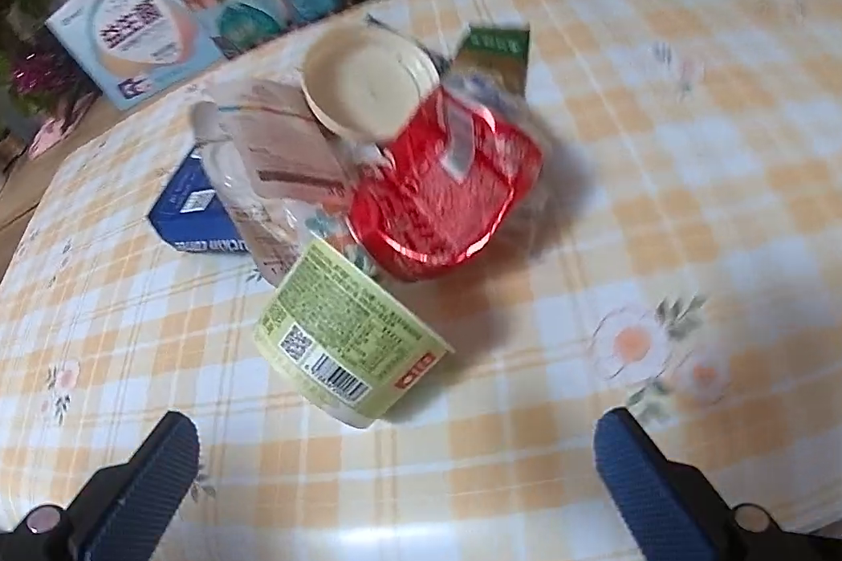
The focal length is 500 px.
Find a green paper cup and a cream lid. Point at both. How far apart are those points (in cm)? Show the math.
Green paper cup: pixel (351, 339), depth ≈ 19.0 cm
Cream lid: pixel (371, 86), depth ≈ 31.3 cm
Offset across the image ≈ 15.2 cm
Depth offset = 31.3 - 19.0 = 12.3 cm
Distance = √(offset across the image² + depth offset²) = √(15.2² + 12.3²) = 19.6 cm
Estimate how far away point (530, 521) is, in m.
0.19
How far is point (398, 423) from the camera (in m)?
0.24
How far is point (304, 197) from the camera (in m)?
0.25
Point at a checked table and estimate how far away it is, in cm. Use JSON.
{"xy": [760, 214], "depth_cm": 22.0}
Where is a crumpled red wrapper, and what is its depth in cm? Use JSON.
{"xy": [447, 198], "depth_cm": 24.3}
